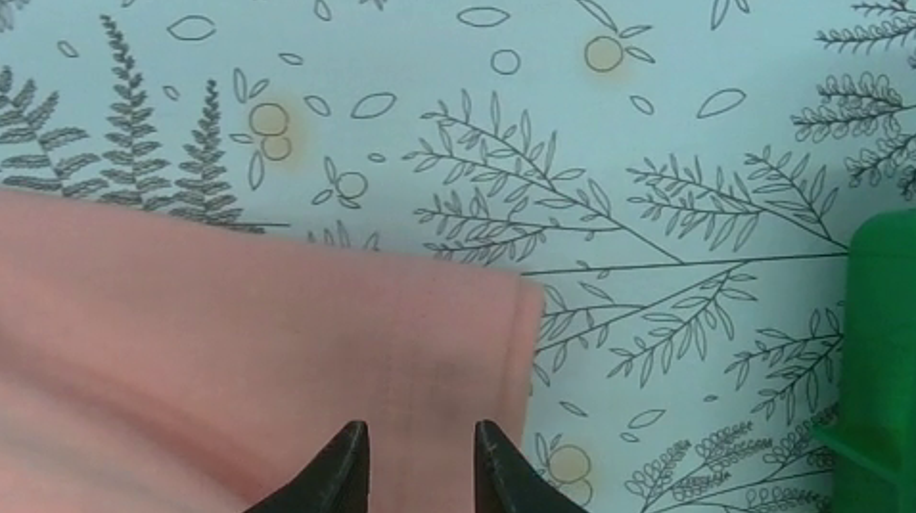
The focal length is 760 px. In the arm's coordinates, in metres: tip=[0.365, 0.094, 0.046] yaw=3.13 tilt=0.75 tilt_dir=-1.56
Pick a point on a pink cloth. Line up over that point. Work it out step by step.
Pink cloth: pixel (62, 379)
Spot straight below the gripper: (423, 407)
Offset right in the image ~ -0.085 m
Offset up in the image ~ 0.006 m
Image right, in the arm's axes = (cos(yaw), sin(yaw)) = (cos(3.13), sin(3.13)) = (-1.000, 0.012)
Image up, in the arm's axes = (-sin(yaw), cos(yaw)) = (-0.012, -1.000)
Move = offset right * image right + offset up * image up = -0.085 * (-1.000, 0.012) + 0.006 * (-0.012, -1.000) = (0.085, -0.007) m
New position = tip + move = (0.365, 0.094) + (0.085, -0.007) = (0.450, 0.087) m
Distance to move = sqrt(0.085**2 + (-0.007)**2) = 0.085 m
Lined up already (within 0.02 m)? 0.085 >= 0.02, so no
